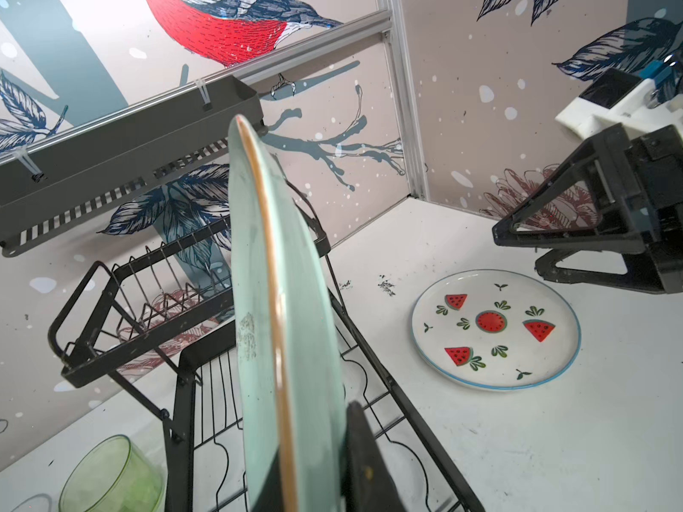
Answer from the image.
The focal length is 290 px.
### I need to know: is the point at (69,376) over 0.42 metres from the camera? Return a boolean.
false

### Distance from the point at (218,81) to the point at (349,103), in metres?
Around 0.321 metres, point to point.

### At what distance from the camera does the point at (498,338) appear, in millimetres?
The depth is 410 millimetres.

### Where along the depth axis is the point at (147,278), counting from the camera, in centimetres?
Approximately 58.1 centimetres.

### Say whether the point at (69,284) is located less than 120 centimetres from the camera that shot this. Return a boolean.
true

